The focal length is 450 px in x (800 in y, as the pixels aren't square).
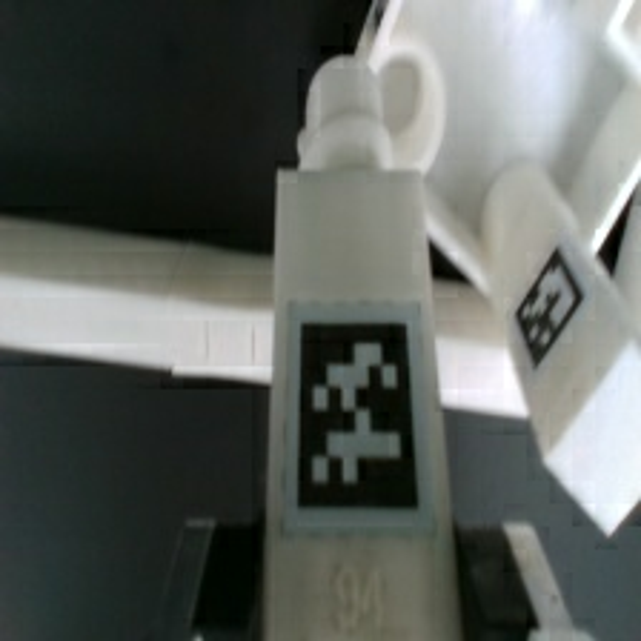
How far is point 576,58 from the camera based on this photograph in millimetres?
185

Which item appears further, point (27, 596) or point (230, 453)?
point (27, 596)

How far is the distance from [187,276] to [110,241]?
0.040 metres

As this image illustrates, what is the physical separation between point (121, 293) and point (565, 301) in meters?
0.167

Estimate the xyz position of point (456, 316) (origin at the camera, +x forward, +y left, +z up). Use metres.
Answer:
(0.202, -0.059, 0.000)

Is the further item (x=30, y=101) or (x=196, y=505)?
(x=196, y=505)

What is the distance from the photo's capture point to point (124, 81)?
19.3 centimetres

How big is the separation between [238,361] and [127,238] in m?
0.065

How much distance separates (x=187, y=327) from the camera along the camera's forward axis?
0.191 meters

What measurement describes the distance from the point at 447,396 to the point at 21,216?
202 millimetres

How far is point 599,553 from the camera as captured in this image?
271 mm

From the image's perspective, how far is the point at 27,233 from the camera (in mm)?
205

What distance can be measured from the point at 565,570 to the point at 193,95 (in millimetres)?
260

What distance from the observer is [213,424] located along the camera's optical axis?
24.8 centimetres

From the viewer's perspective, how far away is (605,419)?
12.7cm

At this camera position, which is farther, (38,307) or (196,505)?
(196,505)

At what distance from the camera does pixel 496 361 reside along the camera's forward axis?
0.193 meters

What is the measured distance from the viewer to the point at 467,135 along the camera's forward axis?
194 millimetres

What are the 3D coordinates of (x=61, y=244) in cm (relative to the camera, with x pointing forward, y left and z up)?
(20.3, 11.8, 1.8)

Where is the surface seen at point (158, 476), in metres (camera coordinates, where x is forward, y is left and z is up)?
(0.260, 0.095, -0.052)

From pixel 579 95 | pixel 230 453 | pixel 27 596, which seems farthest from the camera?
pixel 27 596

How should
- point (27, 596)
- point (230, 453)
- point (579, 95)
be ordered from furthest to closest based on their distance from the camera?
point (27, 596)
point (230, 453)
point (579, 95)
